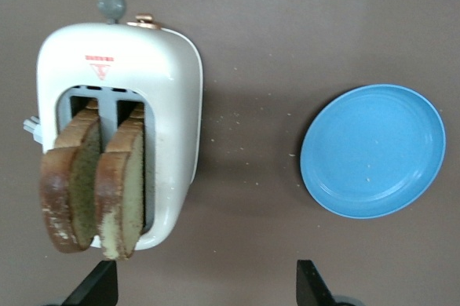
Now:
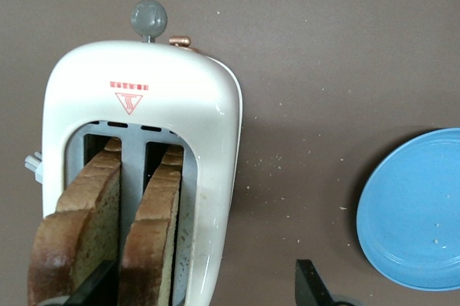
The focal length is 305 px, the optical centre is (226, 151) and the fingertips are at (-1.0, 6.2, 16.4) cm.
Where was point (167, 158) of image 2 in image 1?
[134, 113]
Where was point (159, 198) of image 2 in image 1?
[123, 138]
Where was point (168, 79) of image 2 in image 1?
[128, 52]
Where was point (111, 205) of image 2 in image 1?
[94, 148]
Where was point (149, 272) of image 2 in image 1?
[113, 182]
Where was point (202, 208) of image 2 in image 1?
[161, 148]
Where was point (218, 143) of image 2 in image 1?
[170, 100]
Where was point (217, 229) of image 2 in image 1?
[175, 165]
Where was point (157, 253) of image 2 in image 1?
[119, 171]
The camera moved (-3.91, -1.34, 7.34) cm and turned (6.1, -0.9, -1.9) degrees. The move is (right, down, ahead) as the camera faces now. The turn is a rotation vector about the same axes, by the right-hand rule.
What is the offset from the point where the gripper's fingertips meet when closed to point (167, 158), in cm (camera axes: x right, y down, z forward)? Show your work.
Same point in image 1: (134, 113)
Lens distortion: small
With the camera's turn undone = (134, 113) rotated by (-6.1, 0.9, 1.9) degrees = (141, 143)
Parallax in x = 141 - 167 = -26 px
Pixels from centre = 141 - 226 = -85 px
Depth = (focal length · move right - pixels from centre · move ahead) / parallax = (305 · (-3.91) - (-85) · 7.34) / (-26) = (-1192.55 - (-623.9)) / (-26) = -568.65 / (-26) = 21.9 cm
Right of the camera = (x - centre x) · depth / focal length = (167 - 226) · 21.9 / 305 = -4.2 cm
Down from the camera = (y - centre y) · depth / focal length = (158 - 151) · 21.9 / 305 = 0.5 cm
Offset = (right, down, depth) - fingertips = (-4.2, 0.5, 21.9) - (-1.0, 6.2, 16.4) = (-3.2, -5.7, 5.5) cm
Is that point where the fingertips would close? no
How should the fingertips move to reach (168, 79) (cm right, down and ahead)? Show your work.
Same point in image 1: (128, 52)
Lens distortion: small
With the camera's turn undone = (128, 52) rotated by (-6.1, 0.9, 1.9) degrees = (139, 84)
Parallax in x = 139 - 168 = -29 px
Pixels from centre = 139 - 226 = -87 px
Depth = (focal length · move right - pixels from centre · move ahead) / parallax = (305 · (-3.91) - (-87) · 7.34) / (-29) = (-1192.55 - (-638.58)) / (-29) = -553.97 / (-29) = 19.1 cm
Right of the camera = (x - centre x) · depth / focal length = (168 - 226) · 19.1 / 305 = -3.6 cm
Down from the camera = (y - centre y) · depth / focal length = (79 - 151) · 19.1 / 305 = -4.5 cm
Offset = (right, down, depth) - fingertips = (-3.6, -4.5, 19.1) - (-1.0, 6.2, 16.4) = (-2.6, -10.7, 2.7) cm
Is that point where the fingertips would close? no
